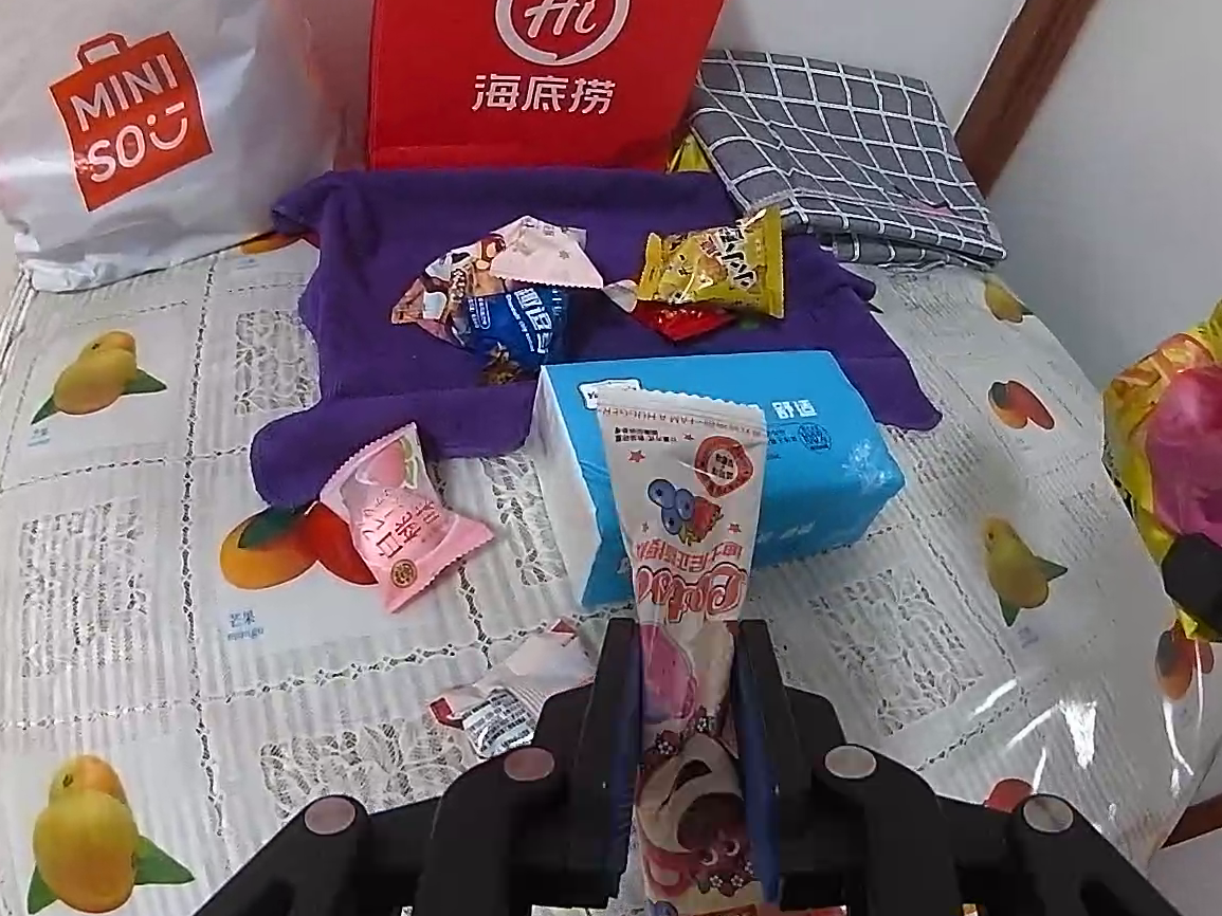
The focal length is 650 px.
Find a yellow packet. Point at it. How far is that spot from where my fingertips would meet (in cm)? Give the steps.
Where the fingertips would meet: pixel (680, 643), depth ≈ 13.1 cm
Yellow packet: pixel (717, 262), depth ≈ 34.5 cm
Forward = object depth - fingertip depth = 34.5 - 13.1 = 21.4 cm
Right of the fingertips ≈ 2.0 cm
Down from the fingertips ≈ -15.1 cm
Straight-line distance = √(forward² + right² + down²) = √(21.4² + 2.0² + (-15.1)²) = 26.3 cm
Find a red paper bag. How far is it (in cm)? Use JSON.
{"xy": [559, 3], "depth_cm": 31.3}
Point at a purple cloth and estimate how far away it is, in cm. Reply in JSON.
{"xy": [378, 267], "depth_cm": 34.8}
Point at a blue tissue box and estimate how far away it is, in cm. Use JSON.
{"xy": [802, 459], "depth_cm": 27.4}
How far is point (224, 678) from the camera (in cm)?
19.7
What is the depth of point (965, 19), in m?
0.547
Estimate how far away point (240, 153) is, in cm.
27.5
